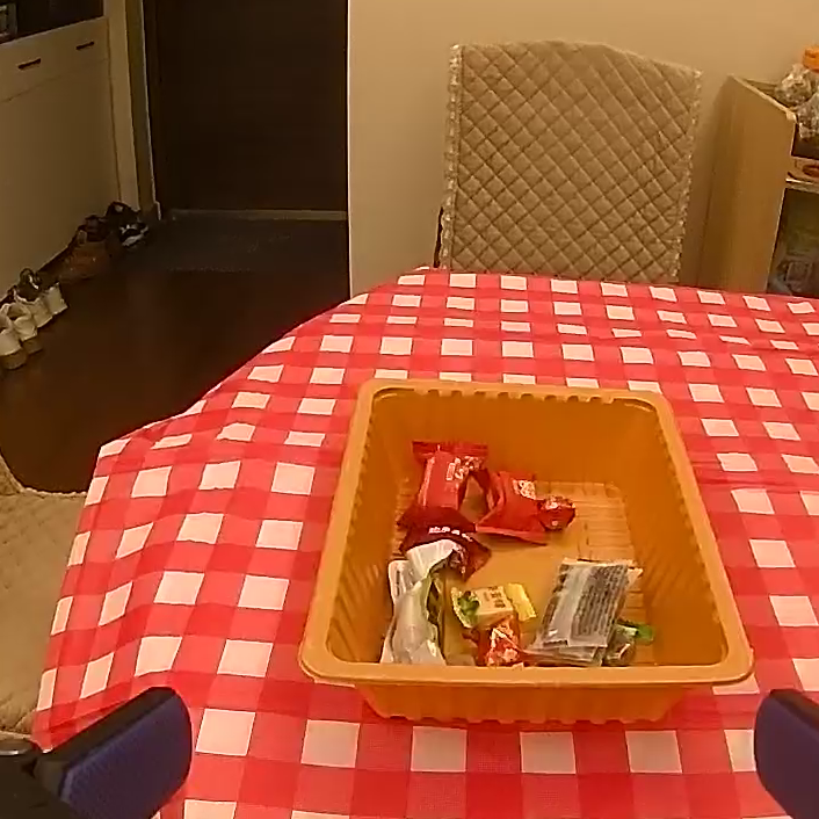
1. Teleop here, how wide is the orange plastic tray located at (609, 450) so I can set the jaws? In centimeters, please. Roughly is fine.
22 cm.
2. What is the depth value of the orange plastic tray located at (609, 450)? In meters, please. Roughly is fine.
0.61 m.
